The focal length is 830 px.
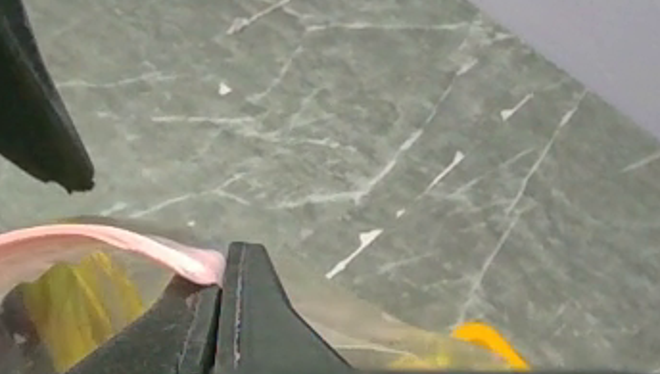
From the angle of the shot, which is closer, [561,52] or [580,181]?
[580,181]

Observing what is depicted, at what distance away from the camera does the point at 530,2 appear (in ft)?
2.591

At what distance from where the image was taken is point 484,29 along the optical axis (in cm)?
81.0

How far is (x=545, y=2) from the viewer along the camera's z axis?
77.9 centimetres

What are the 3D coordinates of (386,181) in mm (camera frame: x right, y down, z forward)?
(44, -5, 684)

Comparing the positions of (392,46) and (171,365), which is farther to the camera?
(392,46)

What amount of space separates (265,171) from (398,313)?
0.152 meters

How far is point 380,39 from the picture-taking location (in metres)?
0.774

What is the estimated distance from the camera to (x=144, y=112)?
0.672 metres

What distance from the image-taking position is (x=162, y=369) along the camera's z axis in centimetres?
8.5

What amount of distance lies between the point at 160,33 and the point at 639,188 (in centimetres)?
43.8

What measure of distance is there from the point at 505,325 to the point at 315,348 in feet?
1.842

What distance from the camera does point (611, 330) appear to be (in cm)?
65.2

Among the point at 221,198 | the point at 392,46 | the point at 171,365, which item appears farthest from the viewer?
the point at 392,46

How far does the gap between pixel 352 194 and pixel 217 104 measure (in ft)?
0.446

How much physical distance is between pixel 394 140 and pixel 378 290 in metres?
0.143

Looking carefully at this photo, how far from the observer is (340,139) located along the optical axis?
70.0 cm

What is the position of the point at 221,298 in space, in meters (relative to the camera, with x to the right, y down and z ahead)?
(-0.015, 0.015, 0.111)

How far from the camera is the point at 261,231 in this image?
63.4 cm

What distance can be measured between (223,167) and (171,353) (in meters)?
0.572

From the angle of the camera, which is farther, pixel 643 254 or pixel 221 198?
pixel 643 254

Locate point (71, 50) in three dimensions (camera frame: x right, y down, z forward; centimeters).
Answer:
(-22.1, -11.6, 69.0)

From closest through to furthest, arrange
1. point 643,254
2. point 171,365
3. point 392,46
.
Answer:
point 171,365, point 643,254, point 392,46
